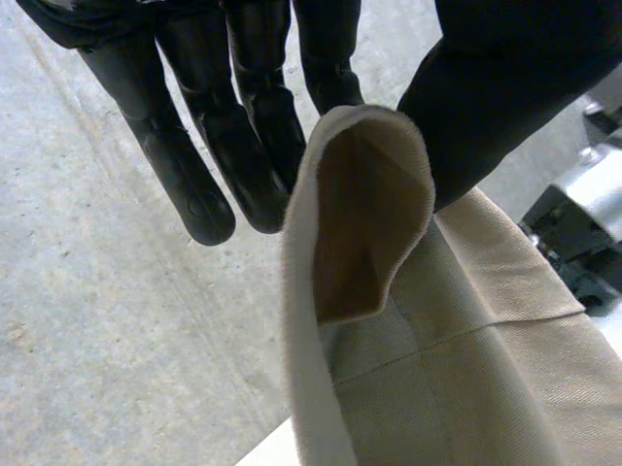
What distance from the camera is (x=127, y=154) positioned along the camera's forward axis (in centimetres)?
70.8

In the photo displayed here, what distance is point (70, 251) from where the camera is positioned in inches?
25.32

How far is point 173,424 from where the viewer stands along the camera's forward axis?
26.68 inches

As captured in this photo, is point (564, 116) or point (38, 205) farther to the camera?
point (564, 116)

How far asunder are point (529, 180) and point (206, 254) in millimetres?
1090

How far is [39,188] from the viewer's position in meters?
0.635

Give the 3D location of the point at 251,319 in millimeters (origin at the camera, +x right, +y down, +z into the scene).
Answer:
(-123, 169, 770)

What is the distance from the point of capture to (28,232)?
0.620 meters

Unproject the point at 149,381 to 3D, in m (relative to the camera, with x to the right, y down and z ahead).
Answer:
(-0.288, 0.257, 0.670)

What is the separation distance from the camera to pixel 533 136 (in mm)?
1306

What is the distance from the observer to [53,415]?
1.973ft

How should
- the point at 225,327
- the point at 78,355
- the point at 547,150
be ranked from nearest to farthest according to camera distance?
the point at 78,355 < the point at 225,327 < the point at 547,150

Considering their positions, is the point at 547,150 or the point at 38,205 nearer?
the point at 38,205

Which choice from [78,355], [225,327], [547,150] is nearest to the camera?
[78,355]

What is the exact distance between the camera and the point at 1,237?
0.603 m

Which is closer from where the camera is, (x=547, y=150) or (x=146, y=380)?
(x=146, y=380)

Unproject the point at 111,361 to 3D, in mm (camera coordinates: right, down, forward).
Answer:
(-343, 215, 647)

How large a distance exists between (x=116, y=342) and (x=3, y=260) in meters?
0.216

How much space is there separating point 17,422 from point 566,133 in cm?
175.8

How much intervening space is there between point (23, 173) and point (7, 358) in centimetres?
29.8

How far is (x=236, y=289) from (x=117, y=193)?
0.935ft

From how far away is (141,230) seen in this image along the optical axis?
700 millimetres

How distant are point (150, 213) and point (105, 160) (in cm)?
12.1
